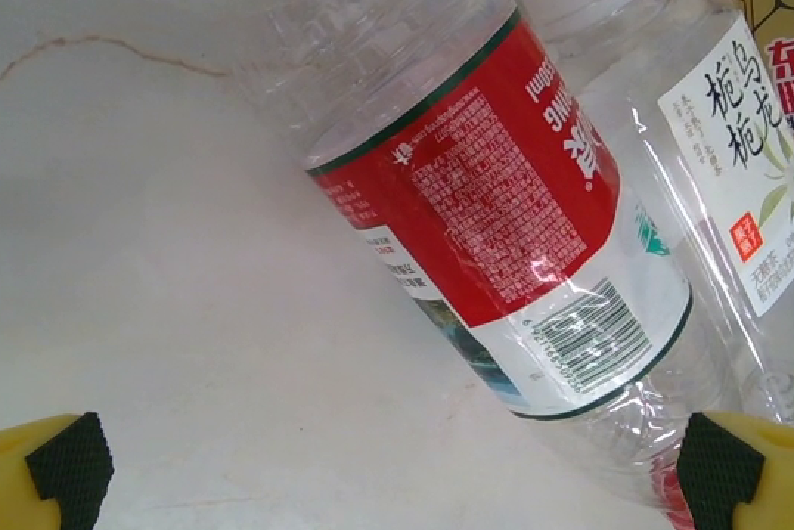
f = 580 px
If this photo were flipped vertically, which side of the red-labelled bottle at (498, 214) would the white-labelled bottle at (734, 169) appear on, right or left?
Right.
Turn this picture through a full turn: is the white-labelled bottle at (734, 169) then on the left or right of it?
Right.
